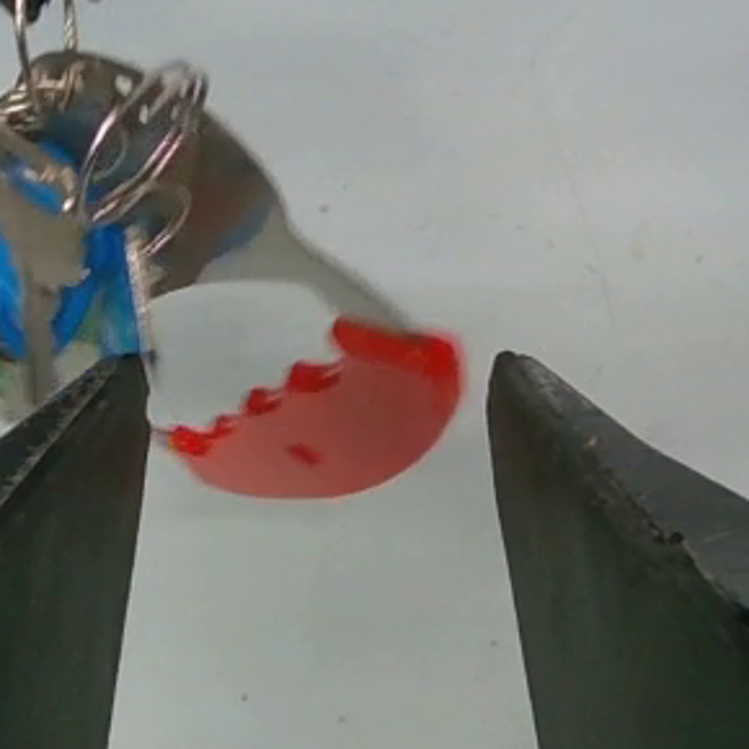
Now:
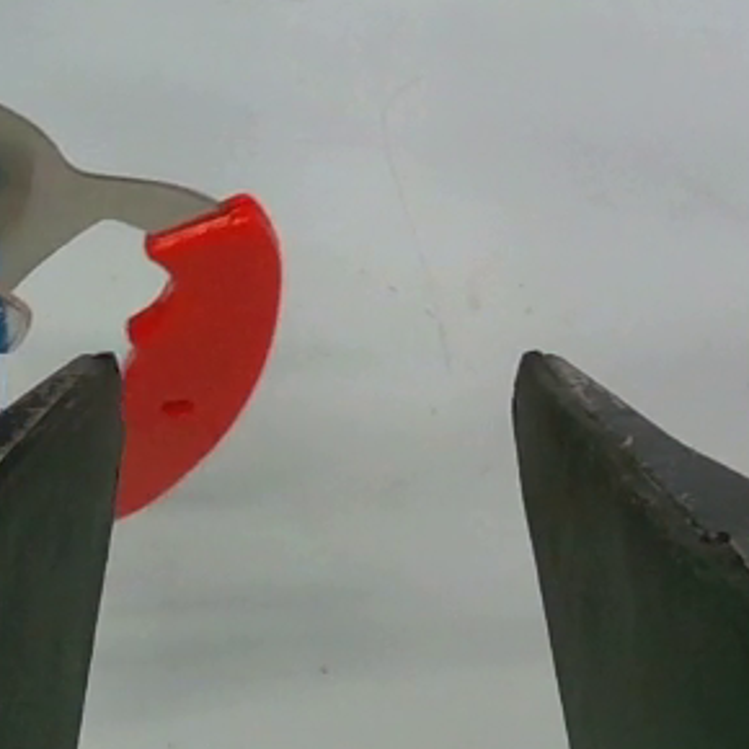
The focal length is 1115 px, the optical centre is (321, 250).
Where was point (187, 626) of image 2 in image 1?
[352, 598]
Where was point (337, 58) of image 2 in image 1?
[480, 4]
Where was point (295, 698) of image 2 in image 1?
[466, 671]
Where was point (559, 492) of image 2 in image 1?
on the gripper
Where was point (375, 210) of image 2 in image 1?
[528, 162]
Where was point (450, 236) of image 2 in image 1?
[609, 184]
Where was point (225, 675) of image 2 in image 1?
[394, 648]
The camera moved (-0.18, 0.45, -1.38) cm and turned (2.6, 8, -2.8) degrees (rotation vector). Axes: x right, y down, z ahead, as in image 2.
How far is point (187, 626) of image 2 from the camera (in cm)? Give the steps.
Match in image 1: (352, 598)
Lens distortion: small
Without the rotation = (352, 598) rotated by (-2.6, -8, 2.8) degrees = (176, 654)
Disparity in y = 654 - 626 = 28 px
Pixels from centre = 654 - 250 = 404 px
Depth = (focal length × move down - pixels from centre × move ahead) / disparity = (1115 × 0.45 - 404 × (-1.38)) / 28 = (501.75 - (-557.52)) / 28 = 1059.27 / 28 = 37.8 cm
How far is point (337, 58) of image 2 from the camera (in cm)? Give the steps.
Match in image 1: (480, 4)
Lens distortion: small
Without the rotation = (480, 4) rotated by (-2.6, -8, 2.8) degrees = (333, 63)
Disparity in y = 63 - 58 = 5 px, too small to triangulate
Depth by eye ≈ 55.5 cm
